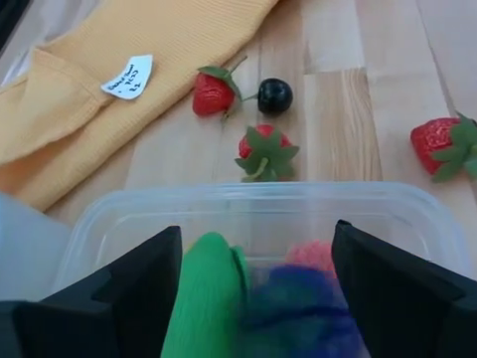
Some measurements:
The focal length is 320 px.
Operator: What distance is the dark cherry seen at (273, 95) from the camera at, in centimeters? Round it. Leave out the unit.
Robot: 22
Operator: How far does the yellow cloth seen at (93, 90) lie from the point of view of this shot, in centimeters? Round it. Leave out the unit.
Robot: 28
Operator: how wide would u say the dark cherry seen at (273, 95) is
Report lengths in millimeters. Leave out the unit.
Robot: 24
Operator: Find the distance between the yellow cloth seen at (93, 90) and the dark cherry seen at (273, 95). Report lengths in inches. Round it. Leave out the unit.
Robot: 6
